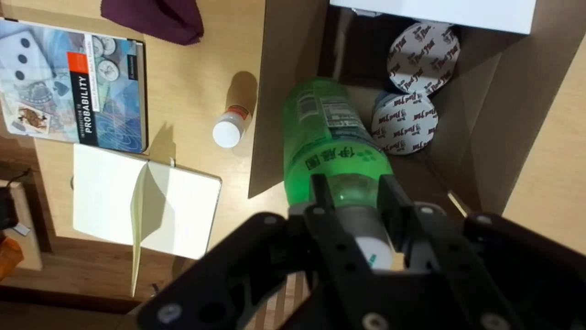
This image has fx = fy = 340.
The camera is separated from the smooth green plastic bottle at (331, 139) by 19.5 centimetres.
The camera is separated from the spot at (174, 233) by 70.8 centimetres.
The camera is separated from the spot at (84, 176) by 65.9 centimetres.
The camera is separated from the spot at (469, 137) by 40.9 centimetres.
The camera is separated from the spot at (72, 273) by 184.0 centimetres.
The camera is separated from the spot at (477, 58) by 41.3 centimetres.
